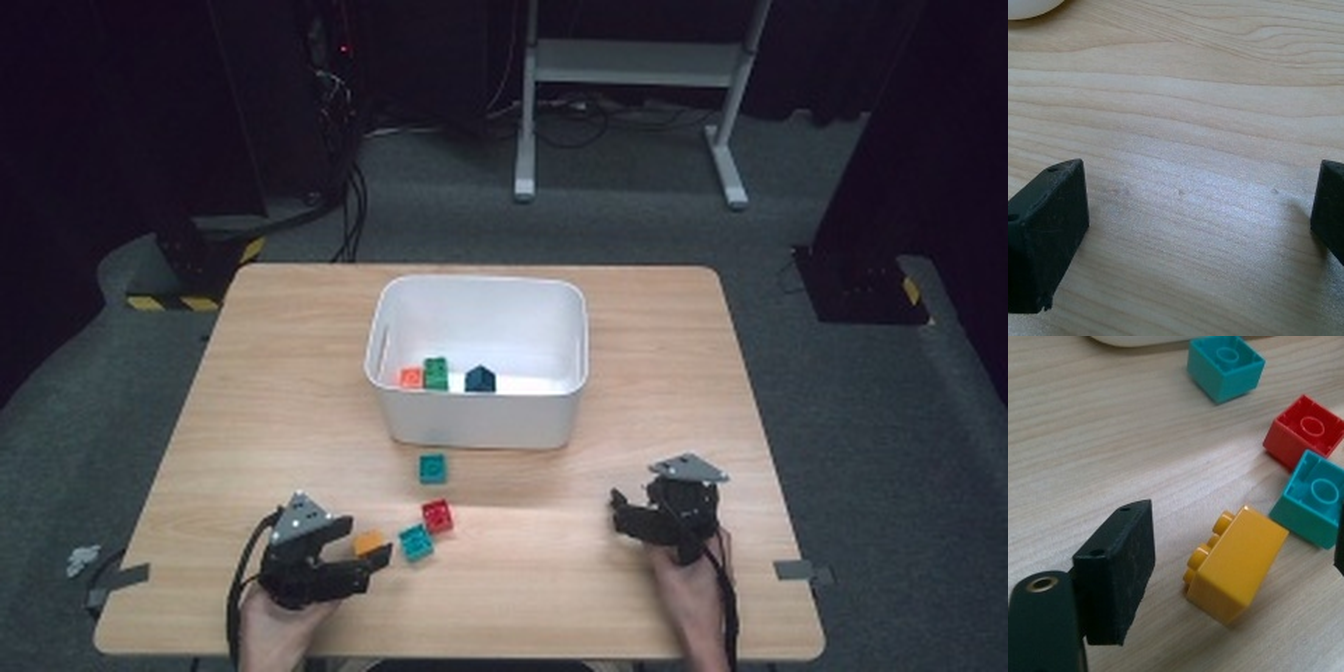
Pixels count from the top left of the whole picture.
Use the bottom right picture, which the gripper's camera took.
Query: Would you mind estimating how wide the small orange-yellow plastic building brick at [1235, 563] is? Roughly is fine.
Result: A gripper closing on the small orange-yellow plastic building brick at [1235, 563] needs an opening of about 1 inch.
Query: I want to know how far the red plastic brick at [1306, 431] is from the camera. Roughly is fine.
Result: The red plastic brick at [1306, 431] is at a depth of 6 inches.
Query: Guess how far the teal plastic brick at [1318, 497] is from the lens. Roughly is fine.
Result: From the viewpoint of this photo, the teal plastic brick at [1318, 497] is 5 inches away.
